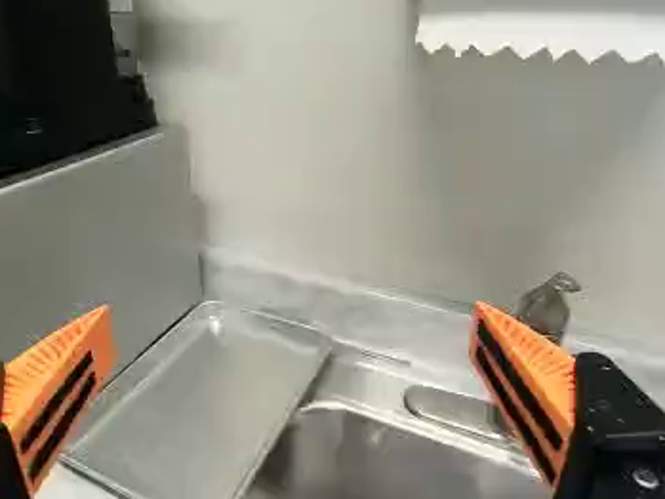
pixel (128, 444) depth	54 cm
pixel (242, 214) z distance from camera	72 cm
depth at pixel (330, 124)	61 cm
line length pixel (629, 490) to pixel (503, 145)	49 cm
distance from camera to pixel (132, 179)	54 cm
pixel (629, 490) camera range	11 cm
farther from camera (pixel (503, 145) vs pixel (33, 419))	pixel (503, 145)
